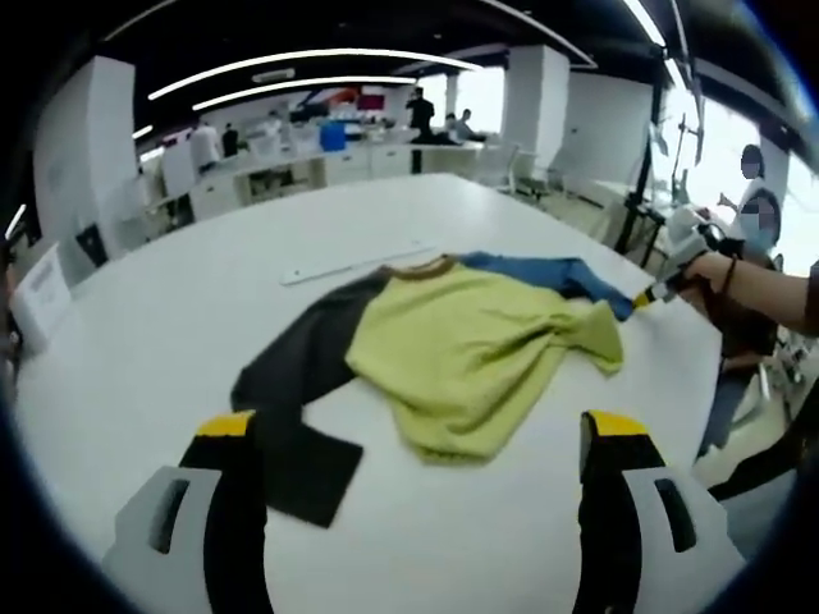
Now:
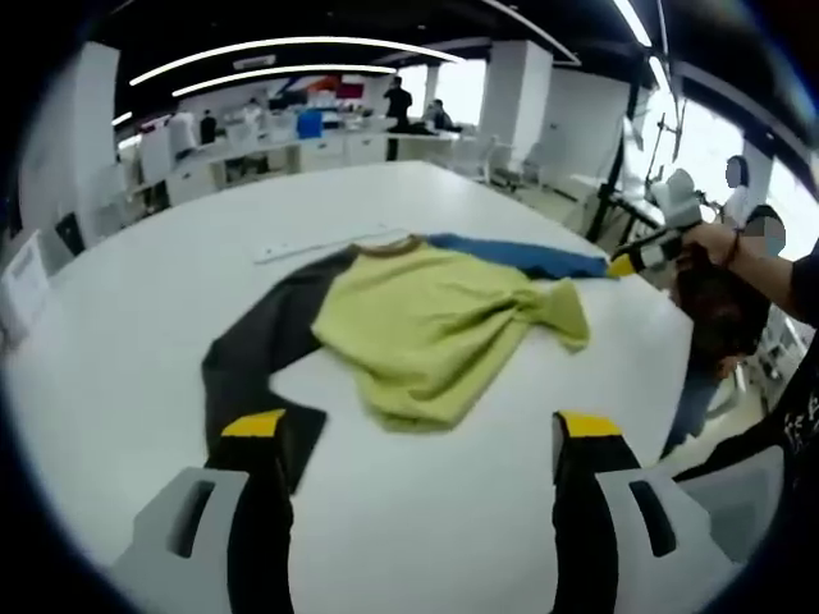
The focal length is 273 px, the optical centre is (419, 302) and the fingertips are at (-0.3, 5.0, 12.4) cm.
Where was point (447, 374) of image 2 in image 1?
[484, 405]
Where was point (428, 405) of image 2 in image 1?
[466, 438]
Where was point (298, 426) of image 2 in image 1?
[334, 460]
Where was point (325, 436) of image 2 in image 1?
[362, 470]
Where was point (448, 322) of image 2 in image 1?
[485, 350]
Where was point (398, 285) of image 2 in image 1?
[433, 311]
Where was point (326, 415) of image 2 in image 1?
[363, 449]
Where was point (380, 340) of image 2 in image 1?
[416, 370]
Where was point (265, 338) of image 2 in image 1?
[297, 367]
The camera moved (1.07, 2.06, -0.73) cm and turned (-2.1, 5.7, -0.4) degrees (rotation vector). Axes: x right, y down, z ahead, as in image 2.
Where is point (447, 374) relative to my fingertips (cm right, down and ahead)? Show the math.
Same point in image 1: (484, 405)
Lens distortion: too large to triangulate
Depth ≈ 24.9 cm
Right of the camera ≈ 2.6 cm
Down from the camera ≈ 6.8 cm
From the fingertips = (right, down, depth) - fingertips = (2.6, 6.8, 24.9) - (-0.3, 5.0, 12.4) = (2.9, 1.8, 12.5) cm
Between the fingers? no
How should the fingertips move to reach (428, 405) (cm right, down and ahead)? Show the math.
Same point in image 1: (466, 438)
Lens distortion: too large to triangulate
Depth ≈ 23.4 cm
Right of the camera ≈ 0.8 cm
Down from the camera ≈ 9.3 cm
From the fingertips = (right, down, depth) - fingertips = (0.8, 9.3, 23.4) - (-0.3, 5.0, 12.4) = (1.1, 4.3, 11.0) cm
Between the fingers? no
